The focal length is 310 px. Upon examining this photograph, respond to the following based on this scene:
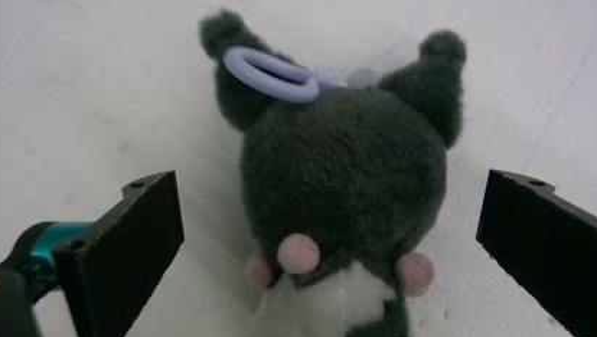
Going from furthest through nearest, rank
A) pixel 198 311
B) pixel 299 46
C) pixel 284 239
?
1. pixel 299 46
2. pixel 198 311
3. pixel 284 239

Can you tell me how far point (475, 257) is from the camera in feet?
0.399

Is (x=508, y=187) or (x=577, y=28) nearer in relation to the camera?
(x=508, y=187)

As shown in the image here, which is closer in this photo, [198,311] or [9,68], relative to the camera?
[198,311]

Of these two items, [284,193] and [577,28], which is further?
[577,28]

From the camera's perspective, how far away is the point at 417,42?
14.0 cm

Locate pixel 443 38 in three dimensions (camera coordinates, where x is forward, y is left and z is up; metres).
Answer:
(0.112, -0.052, 0.047)

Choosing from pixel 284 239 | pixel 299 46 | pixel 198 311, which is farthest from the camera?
pixel 299 46

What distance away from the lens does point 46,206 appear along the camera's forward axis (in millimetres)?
133

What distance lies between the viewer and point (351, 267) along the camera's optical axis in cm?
7.8

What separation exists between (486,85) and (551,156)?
0.039 m

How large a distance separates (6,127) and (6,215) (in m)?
0.041

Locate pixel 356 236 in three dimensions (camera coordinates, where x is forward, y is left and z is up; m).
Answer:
(0.078, -0.015, -0.017)

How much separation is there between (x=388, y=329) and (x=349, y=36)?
120 millimetres

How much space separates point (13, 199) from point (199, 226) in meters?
0.085

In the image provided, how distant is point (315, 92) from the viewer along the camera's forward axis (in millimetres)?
86

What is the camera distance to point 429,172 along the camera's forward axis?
0.084m

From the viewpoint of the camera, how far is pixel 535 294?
7.4 cm

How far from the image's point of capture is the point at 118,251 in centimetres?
6.3

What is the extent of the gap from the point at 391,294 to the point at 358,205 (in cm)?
2.4

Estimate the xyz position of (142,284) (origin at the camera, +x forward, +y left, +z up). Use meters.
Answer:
(0.070, 0.035, -0.026)

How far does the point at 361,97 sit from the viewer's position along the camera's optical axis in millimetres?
88

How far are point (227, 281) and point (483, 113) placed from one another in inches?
5.00
